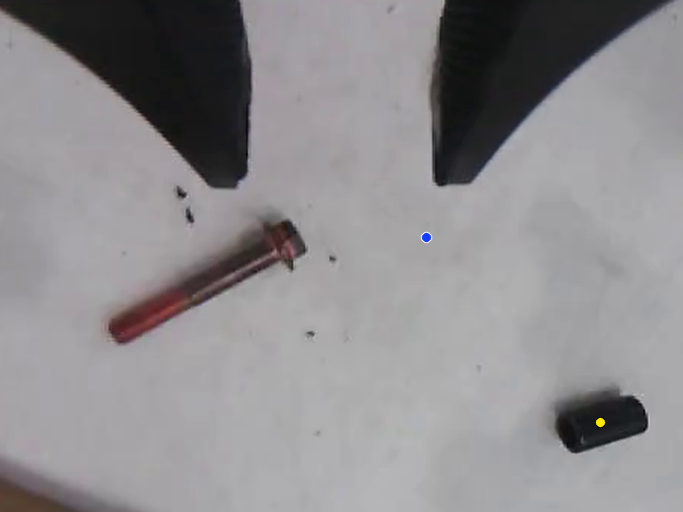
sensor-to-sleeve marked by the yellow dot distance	30.8 cm.
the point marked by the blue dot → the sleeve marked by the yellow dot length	10.9 cm.
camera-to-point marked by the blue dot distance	29.6 cm.
